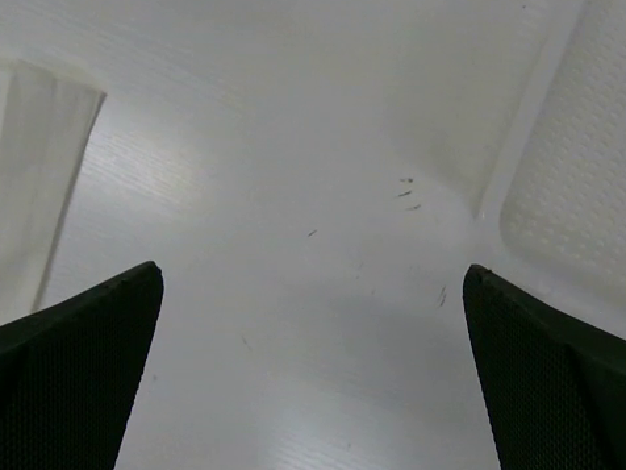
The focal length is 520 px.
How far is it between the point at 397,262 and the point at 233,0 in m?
0.24

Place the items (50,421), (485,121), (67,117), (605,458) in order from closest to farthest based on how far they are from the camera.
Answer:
(605,458)
(50,421)
(67,117)
(485,121)

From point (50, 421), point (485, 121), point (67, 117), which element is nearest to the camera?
point (50, 421)

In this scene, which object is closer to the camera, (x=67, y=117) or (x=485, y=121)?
(x=67, y=117)

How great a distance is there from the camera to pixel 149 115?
38.7 cm

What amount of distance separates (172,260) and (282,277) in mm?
83

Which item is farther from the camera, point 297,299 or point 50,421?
point 297,299

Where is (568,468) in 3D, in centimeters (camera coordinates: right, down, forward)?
(4.2, 3.8, 8.4)

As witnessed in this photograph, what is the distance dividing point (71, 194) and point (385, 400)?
0.943 feet

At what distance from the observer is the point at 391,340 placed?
1.354 ft

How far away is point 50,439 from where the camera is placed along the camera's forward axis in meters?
0.10

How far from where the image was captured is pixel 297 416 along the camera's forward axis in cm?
40.8

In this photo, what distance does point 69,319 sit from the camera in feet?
0.33

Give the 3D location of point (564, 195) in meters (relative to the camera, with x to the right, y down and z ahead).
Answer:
(0.210, -0.033, 0.420)

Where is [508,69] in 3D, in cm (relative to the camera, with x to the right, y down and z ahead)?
(16.2, -13.7, 41.4)

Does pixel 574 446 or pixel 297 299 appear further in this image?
pixel 297 299

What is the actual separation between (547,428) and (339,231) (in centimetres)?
31.7

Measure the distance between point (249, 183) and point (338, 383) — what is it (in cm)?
17.1

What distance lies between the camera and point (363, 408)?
1.353 feet

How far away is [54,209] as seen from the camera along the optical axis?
0.38 m

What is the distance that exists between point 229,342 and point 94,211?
14.1 cm

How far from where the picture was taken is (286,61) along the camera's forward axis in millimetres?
396

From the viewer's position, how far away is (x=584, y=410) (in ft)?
0.26
